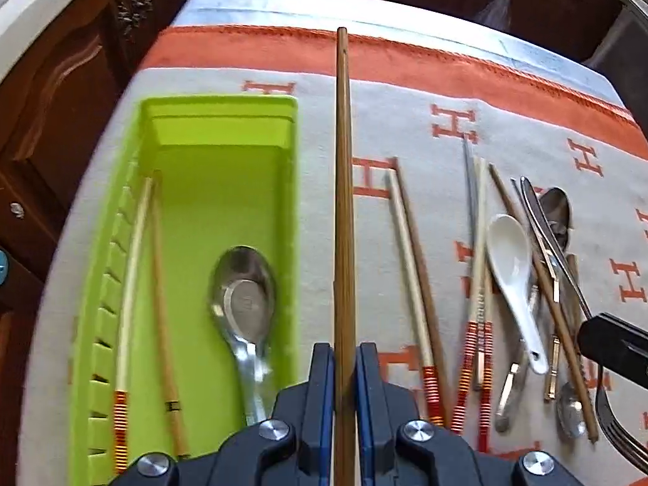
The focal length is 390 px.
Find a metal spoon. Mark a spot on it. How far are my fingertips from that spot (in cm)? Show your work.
Where the fingertips would meet: at (335, 359), depth ≈ 13.1 cm
Metal spoon: at (242, 290), depth ≈ 22.3 cm
Ahead = object depth - fingertip depth = 22.3 - 13.1 = 9.2 cm
Right of the fingertips ≈ -5.5 cm
Down from the fingertips ≈ -1.6 cm
Straight-line distance = √(ahead² + right² + down²) = √(9.2² + (-5.5)² + (-1.6)²) = 10.8 cm
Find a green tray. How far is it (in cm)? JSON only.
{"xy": [221, 152], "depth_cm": 27.4}
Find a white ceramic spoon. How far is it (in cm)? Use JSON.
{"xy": [507, 243], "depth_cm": 27.1}
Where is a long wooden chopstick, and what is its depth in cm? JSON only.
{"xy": [343, 435], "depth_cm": 10.4}
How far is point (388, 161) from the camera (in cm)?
29.8
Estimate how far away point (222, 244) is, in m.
0.243
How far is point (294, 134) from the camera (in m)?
0.241
